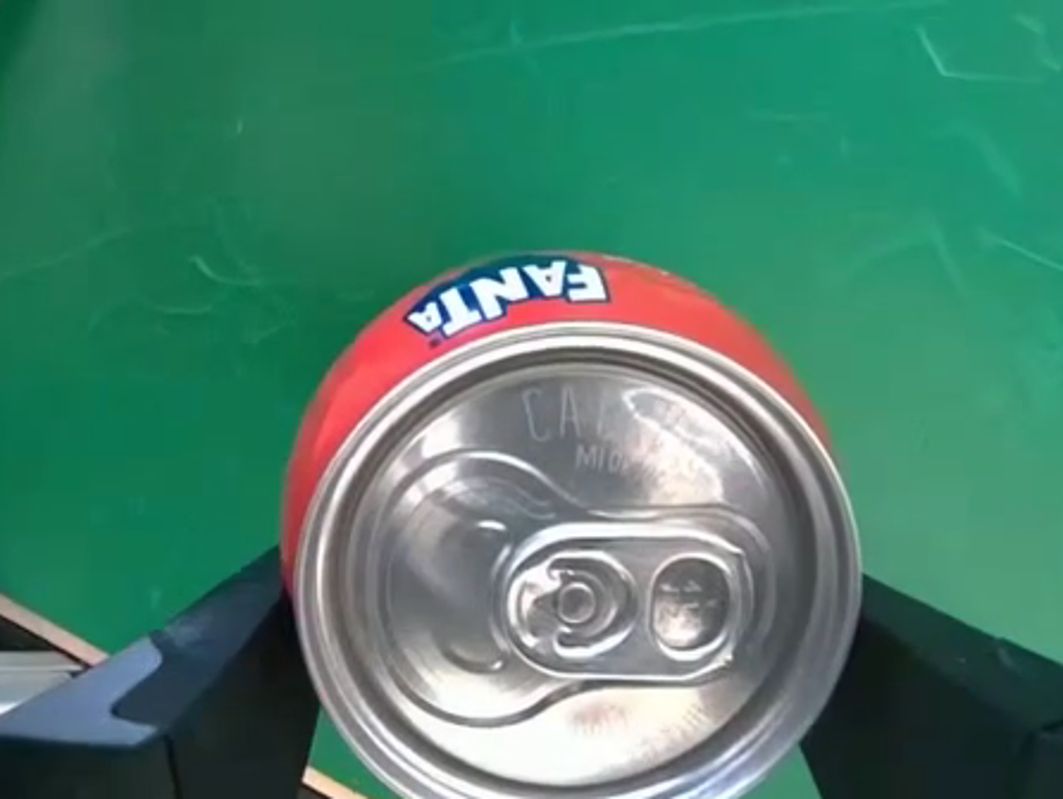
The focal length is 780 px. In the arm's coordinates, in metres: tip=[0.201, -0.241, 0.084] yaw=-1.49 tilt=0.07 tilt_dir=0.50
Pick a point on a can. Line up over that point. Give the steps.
Can: pixel (573, 559)
Spot straight below the gripper: (548, 571)
Gap right in the image ≈ 0.000 m
Gap up in the image ≈ 0.016 m
Image right, in the arm's axes = (cos(yaw), sin(yaw)) = (cos(-1.49), sin(-1.49)) = (0.081, -0.997)
Image up, in the arm's axes = (-sin(yaw), cos(yaw)) = (0.997, 0.081)
Move = gap right × image right + gap up × image up = 0.000 × (0.081, -0.997) + 0.016 × (0.997, 0.081) = (0.016, 0.001) m
New position = tip + move = (0.201, -0.241) + (0.016, 0.001) = (0.217, -0.240) m
Distance to move = √(0.016² + 0.001²) = 0.016 m
Lined up already (within 0.02 m)? 0.016 < 0.02, so yes
